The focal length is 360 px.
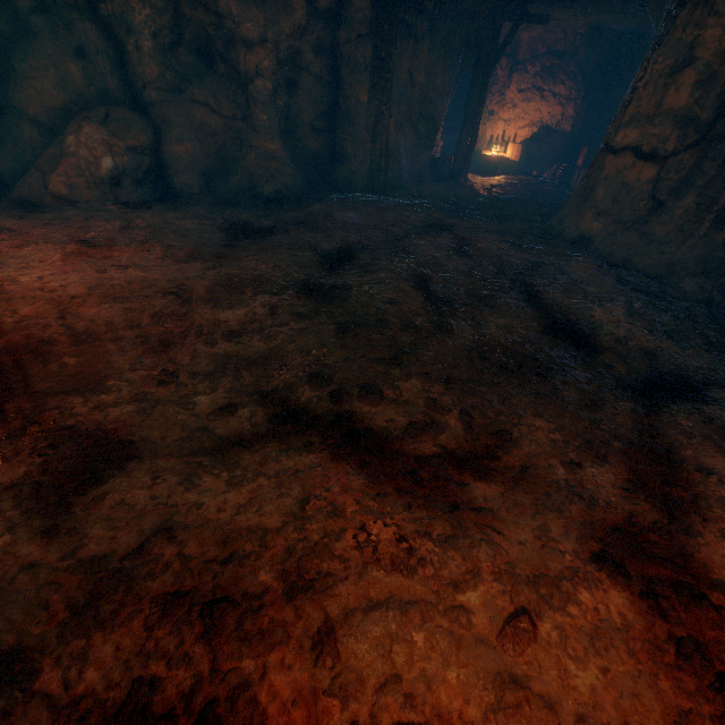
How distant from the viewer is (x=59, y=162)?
19.9 feet

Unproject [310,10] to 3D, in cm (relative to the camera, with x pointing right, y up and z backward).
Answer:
(-105, 719, -741)

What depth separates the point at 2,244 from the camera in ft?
15.0

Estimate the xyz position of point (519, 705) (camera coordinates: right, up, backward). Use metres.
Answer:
(0.62, -1.35, -1.43)

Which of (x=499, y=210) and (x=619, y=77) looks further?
(x=619, y=77)

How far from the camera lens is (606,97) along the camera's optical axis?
1288cm

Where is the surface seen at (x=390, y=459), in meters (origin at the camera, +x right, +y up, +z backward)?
(0.19, -0.65, -2.43)

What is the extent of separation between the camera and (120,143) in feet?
20.3

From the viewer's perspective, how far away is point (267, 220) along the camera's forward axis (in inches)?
253

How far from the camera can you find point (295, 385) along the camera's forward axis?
281 centimetres

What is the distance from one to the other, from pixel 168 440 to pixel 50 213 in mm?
5685

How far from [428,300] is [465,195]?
24.9 feet

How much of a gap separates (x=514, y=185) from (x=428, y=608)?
13731 mm

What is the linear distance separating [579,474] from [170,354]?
10.9 ft

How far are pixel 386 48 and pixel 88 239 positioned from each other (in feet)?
24.5

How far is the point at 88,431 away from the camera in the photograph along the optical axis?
7.83ft

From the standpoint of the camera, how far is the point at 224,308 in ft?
12.2

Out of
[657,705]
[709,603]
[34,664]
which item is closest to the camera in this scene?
[34,664]

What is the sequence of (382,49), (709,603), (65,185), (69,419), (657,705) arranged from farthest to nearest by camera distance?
(382,49) → (65,185) → (69,419) → (709,603) → (657,705)

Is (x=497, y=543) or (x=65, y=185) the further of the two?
(x=65, y=185)

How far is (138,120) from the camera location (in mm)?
6758

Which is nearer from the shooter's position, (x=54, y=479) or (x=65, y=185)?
(x=54, y=479)

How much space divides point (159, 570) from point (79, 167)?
7.19m
